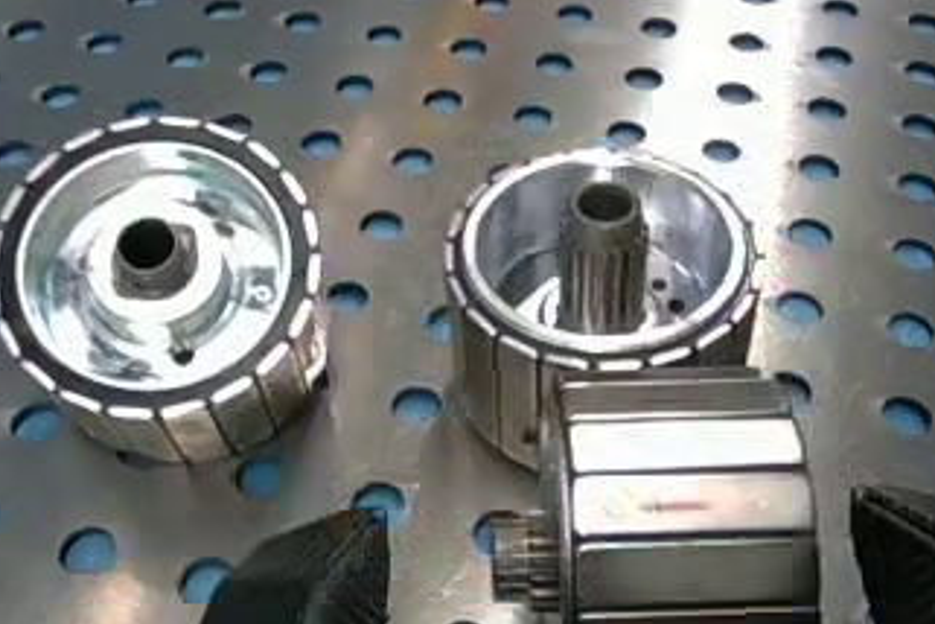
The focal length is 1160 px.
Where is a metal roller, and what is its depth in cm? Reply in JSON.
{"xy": [665, 561], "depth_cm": 9.8}
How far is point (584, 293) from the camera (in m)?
0.13
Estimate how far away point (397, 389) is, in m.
0.15
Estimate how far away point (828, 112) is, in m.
0.19
